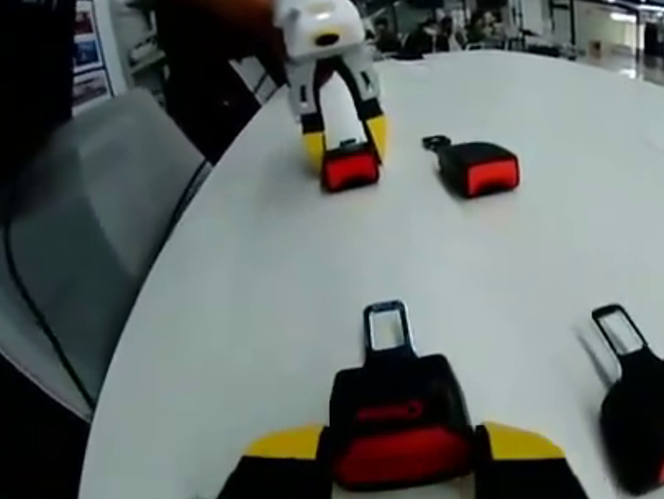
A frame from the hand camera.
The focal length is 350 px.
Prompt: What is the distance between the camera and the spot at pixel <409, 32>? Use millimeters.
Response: The camera is 5199 mm from the spot at pixel <409, 32>.

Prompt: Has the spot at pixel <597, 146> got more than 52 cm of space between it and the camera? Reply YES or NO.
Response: NO

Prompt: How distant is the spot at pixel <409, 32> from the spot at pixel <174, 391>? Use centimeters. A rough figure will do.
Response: About 653 cm apart.

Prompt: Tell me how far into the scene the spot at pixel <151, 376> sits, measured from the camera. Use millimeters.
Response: Looks like 184 mm.

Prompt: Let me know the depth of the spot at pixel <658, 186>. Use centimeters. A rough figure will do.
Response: 21 cm or so.

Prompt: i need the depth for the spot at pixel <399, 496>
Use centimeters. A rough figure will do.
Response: 10 cm from the camera.

